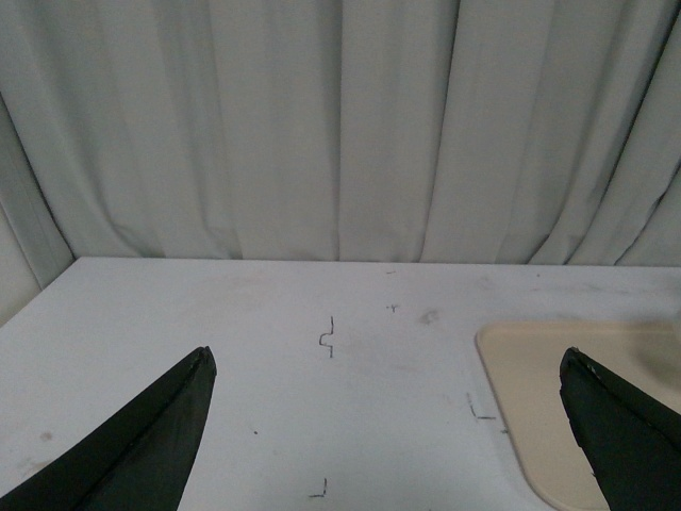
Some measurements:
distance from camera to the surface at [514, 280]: 59 centimeters
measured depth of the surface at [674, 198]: 54 centimeters
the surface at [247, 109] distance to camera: 49 centimeters
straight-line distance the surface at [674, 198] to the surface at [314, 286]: 48 centimeters
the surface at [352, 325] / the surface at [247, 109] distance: 28 centimeters
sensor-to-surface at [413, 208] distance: 56 centimeters
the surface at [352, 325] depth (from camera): 51 centimeters
